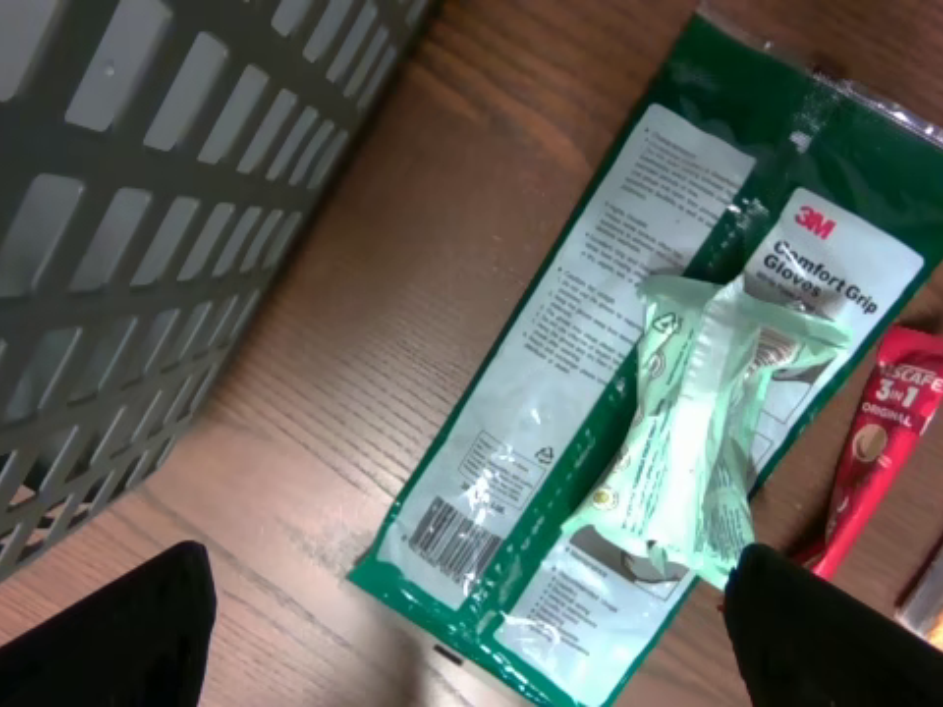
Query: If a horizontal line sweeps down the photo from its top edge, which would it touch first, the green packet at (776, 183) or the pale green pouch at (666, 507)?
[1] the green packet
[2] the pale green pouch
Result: 1
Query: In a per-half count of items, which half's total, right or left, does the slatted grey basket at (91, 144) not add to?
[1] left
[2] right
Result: 2
